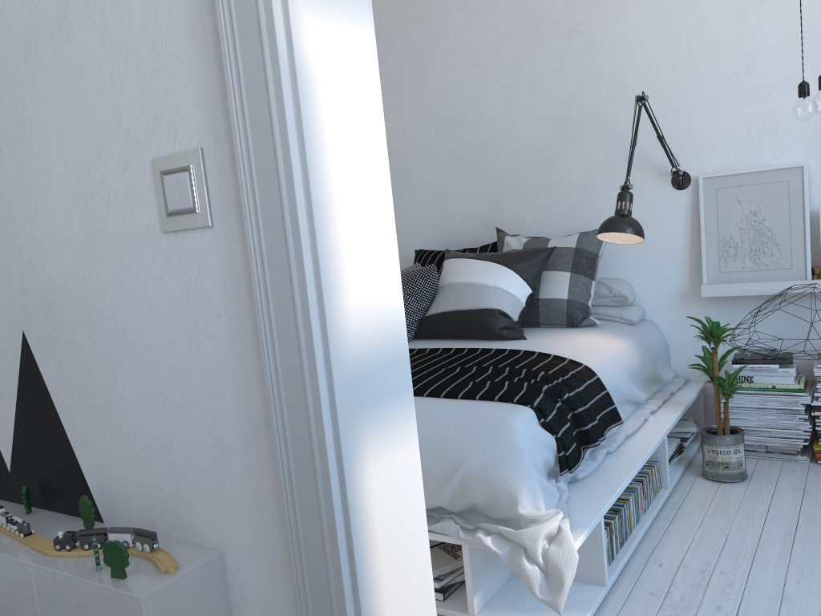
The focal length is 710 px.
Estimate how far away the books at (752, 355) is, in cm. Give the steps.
Edges: (734, 354), (777, 354)
True size ~ 19.3 cm
Apparent size = 777 - 734 = 43 px
Distance from the camera = focal length * true size / apparent size = 710 * 19.3 / 43 = 318.7 cm
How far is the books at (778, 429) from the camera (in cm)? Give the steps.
Edges: (735, 425), (812, 428)
True size ~ 34.9 cm
Apparent size = sqrt((812 - 735)**2 + (428 - 425)**2) = 77 px
Distance from the camera = focal length * true size / apparent size = 710 * 34.9 / 77 = 321.8 cm
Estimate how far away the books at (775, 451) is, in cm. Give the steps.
Edges: (745, 452), (813, 453)
True size ~ 31.3 cm
Apparent size = sqrt((813 - 745)**2 + (453 - 452)**2) = 68 px
Distance from the camera = focal length * true size / apparent size = 710 * 31.3 / 68 = 326.8 cm
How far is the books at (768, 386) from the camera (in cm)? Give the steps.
Edges: (742, 389), (806, 381)
True size ~ 28.8 cm
Apparent size = sqrt((806 - 742)**2 + (389 - 381)**2) = 64 px
Distance from the camera = focal length * true size / apparent size = 710 * 28.8 / 64 = 319.5 cm
